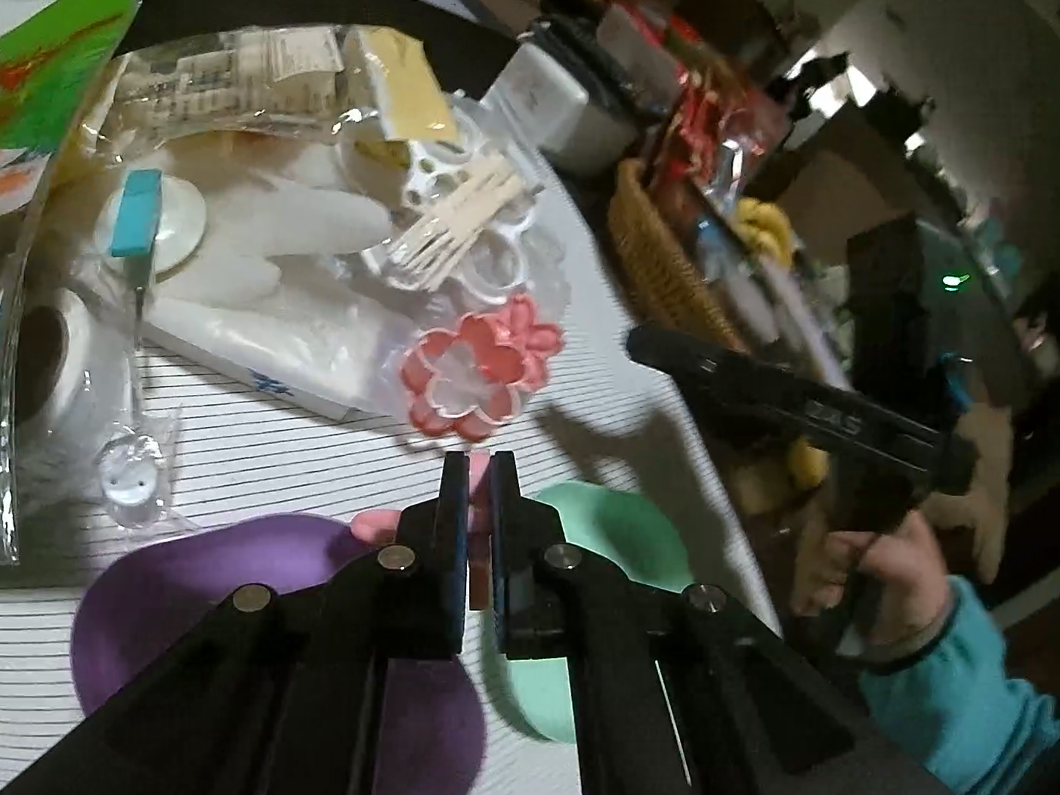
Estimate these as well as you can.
Input: Which has the lower depth value, the purple dish located at (177, 614) or the mint green dish located at (601, 539)?
Output: the purple dish
Input: Distance of the dark flat box located at (298, 2) relative to the mint green dish located at (601, 539)? Roughly is fine.
Output: about 35 cm
Input: What is the distance between the pink flower cutter located at (480, 372) and the purple dish located at (177, 614), measured point to point? Roughly is fine.
Output: about 14 cm
